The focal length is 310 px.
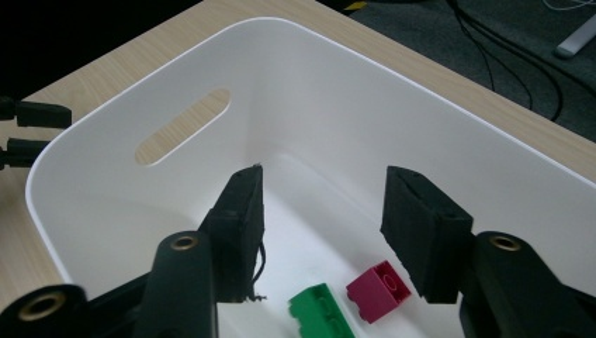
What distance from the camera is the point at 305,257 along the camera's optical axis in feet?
0.87

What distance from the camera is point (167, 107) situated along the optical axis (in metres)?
0.20

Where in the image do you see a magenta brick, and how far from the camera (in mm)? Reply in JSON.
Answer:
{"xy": [378, 289], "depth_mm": 222}

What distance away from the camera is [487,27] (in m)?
1.37

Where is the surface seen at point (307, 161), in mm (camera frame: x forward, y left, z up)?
(305, -10, 8)

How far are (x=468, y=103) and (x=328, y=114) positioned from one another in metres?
0.21

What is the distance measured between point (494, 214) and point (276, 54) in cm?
17.9

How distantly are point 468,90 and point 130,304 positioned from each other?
1.318ft

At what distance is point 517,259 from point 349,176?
21.7 centimetres

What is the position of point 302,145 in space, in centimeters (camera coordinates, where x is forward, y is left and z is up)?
(29.8, -0.6, 2.3)

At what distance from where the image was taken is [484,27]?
4.505 feet

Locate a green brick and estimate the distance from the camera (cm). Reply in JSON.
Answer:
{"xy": [319, 311], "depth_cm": 22.2}

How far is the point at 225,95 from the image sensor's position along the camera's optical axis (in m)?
0.37

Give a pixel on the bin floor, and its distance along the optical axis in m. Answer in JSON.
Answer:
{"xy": [309, 233], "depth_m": 0.275}

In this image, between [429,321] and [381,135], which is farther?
[429,321]

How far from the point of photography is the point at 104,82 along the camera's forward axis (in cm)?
39.8

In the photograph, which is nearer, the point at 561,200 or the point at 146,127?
the point at 561,200

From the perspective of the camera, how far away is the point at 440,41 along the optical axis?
134.0 cm

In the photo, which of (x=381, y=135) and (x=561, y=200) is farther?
(x=381, y=135)

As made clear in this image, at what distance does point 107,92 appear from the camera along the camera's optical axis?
15.27 inches
